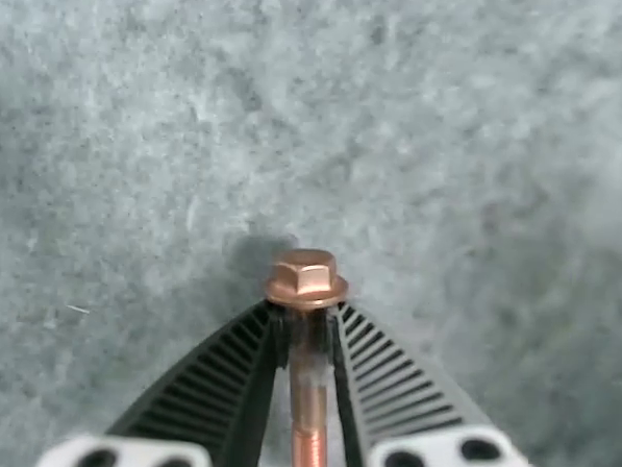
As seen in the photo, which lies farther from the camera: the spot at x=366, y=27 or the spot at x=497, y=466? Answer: The spot at x=366, y=27, it's more distant.
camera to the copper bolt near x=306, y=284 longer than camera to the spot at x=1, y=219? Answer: Nope.
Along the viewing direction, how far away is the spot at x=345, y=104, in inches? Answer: Its depth is about 4.8 in.
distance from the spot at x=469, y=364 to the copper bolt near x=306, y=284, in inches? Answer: About 2.2 in.
